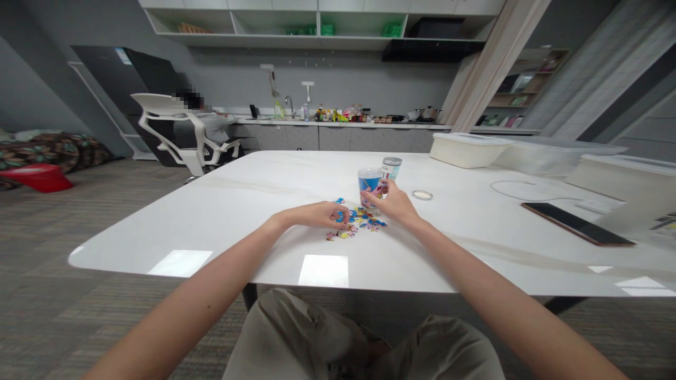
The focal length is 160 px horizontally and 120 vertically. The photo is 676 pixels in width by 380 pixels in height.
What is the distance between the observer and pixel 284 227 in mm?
276

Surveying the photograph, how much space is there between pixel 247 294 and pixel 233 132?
2399 millimetres

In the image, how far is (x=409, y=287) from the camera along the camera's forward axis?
9.61 inches

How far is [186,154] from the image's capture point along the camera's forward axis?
160.8 cm

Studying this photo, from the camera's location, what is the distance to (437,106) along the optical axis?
2.174 meters

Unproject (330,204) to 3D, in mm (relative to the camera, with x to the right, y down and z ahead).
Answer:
(-10, 37, 319)

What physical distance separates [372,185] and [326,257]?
0.209 m

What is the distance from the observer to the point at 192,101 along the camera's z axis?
144.8cm

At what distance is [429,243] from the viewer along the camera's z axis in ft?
0.848

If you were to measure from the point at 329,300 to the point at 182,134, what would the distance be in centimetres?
211.1

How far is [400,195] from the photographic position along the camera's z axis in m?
0.333

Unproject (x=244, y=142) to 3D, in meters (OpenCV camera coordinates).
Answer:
(-1.109, -0.781, 2.007)

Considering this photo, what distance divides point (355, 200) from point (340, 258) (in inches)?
8.63

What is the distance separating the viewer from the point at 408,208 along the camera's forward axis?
311 mm

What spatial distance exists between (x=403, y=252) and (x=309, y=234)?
18.1cm

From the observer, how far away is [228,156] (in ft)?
6.189

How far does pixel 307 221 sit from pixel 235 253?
4.73 inches

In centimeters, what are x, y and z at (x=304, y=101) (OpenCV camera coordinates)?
(-41.9, -160.7, 222.1)
